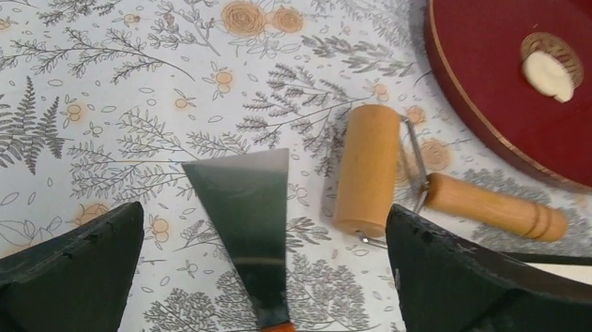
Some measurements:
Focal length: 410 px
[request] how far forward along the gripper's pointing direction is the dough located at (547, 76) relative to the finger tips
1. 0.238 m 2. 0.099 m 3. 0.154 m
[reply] 1. 0.238 m
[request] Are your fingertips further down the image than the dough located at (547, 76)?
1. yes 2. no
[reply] 1. yes
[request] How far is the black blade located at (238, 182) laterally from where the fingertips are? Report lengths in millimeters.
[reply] Left by 19 mm.
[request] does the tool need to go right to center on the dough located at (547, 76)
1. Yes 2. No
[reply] 1. Yes
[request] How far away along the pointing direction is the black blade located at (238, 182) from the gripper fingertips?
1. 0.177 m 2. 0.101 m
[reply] 2. 0.101 m
